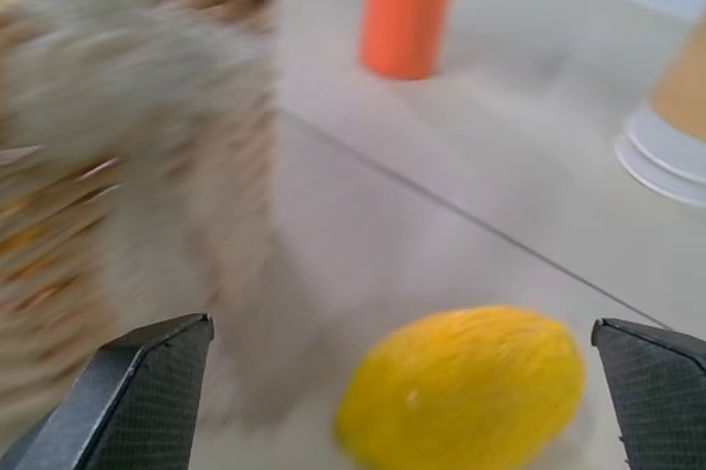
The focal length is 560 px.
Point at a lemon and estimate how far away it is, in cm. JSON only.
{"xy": [461, 395], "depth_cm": 14.2}
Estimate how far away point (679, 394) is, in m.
0.076
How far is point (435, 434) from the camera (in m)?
0.145
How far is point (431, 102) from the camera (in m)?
0.330
